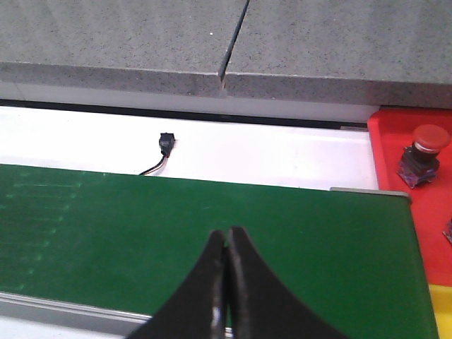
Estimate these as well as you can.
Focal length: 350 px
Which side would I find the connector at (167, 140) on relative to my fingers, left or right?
Confirmed: left.
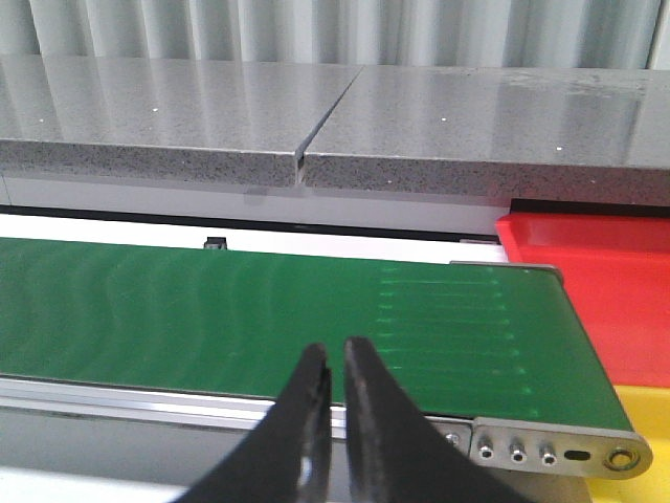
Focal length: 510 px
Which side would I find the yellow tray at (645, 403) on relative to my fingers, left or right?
Confirmed: right.
